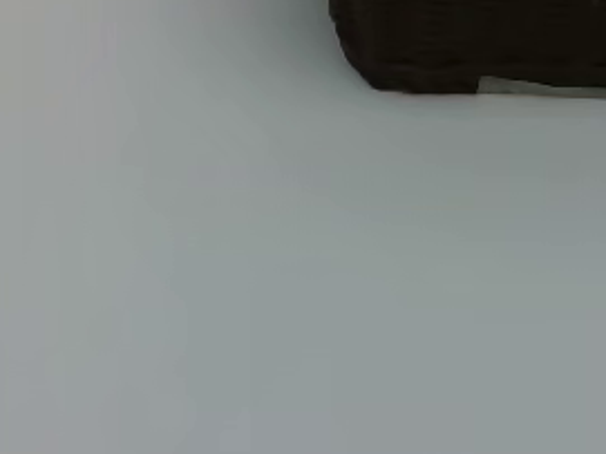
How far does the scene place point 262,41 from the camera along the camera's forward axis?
0.565 metres

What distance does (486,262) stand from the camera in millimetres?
486

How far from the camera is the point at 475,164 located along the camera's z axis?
1.706 ft

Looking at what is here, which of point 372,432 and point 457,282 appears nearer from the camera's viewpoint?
point 372,432

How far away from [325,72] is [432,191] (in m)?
0.077

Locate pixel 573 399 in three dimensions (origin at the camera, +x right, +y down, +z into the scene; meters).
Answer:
(0.090, 0.057, 0.446)

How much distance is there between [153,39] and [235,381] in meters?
0.177

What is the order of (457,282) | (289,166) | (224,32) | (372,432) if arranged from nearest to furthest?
(372,432) < (457,282) < (289,166) < (224,32)

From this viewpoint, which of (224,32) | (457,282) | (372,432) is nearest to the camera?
(372,432)

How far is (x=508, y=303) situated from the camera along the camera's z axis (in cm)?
47.4

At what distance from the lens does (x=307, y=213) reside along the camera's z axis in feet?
1.642

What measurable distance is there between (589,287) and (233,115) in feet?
0.508

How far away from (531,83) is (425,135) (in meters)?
0.050

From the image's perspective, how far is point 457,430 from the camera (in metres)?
0.436

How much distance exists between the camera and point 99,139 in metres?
0.524

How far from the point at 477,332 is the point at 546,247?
0.049 metres

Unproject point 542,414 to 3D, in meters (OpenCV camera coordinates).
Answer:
(0.079, 0.062, 0.442)

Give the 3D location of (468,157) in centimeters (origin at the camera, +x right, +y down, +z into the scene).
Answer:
(6.4, -2.7, 52.3)

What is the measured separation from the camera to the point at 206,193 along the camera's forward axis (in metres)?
0.506

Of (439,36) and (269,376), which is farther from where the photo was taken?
(439,36)

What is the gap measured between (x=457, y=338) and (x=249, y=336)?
2.81 inches

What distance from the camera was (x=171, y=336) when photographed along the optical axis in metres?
0.460

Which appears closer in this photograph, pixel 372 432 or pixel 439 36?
pixel 372 432
